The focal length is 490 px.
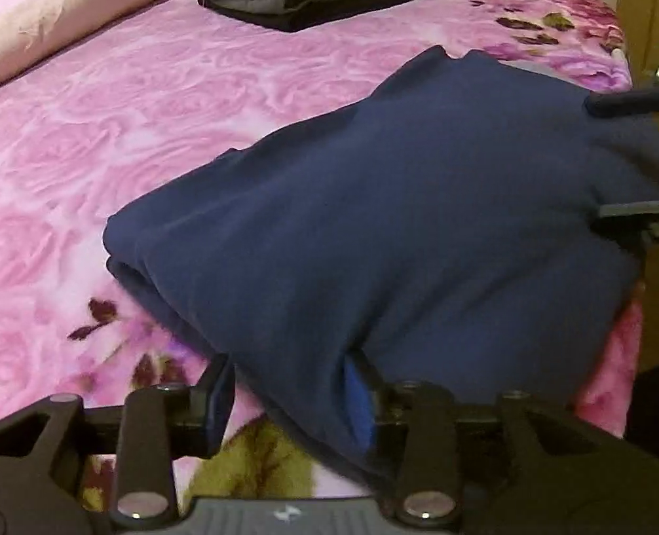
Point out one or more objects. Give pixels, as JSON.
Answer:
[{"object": "folded navy garment", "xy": [395, 221]}]

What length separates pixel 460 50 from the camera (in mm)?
447

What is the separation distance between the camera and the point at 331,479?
0.161 m

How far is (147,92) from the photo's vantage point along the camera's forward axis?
43.5cm

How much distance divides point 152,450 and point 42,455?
1.9 centimetres

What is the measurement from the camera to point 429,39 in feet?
1.560

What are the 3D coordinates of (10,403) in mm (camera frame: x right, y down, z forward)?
(-148, 66, 187)

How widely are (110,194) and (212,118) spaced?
4.34 inches

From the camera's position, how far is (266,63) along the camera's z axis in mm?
450

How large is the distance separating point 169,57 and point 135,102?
0.127 m

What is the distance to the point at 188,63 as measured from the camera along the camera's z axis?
482 millimetres

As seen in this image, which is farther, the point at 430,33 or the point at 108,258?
the point at 430,33

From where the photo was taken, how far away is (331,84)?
1.309ft

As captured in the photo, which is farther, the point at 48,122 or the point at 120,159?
the point at 48,122

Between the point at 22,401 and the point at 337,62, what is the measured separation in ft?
1.279

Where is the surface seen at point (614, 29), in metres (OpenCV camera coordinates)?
(0.391, -0.311, 0.515)

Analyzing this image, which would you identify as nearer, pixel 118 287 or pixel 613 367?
pixel 613 367

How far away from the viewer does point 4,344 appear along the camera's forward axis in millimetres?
213
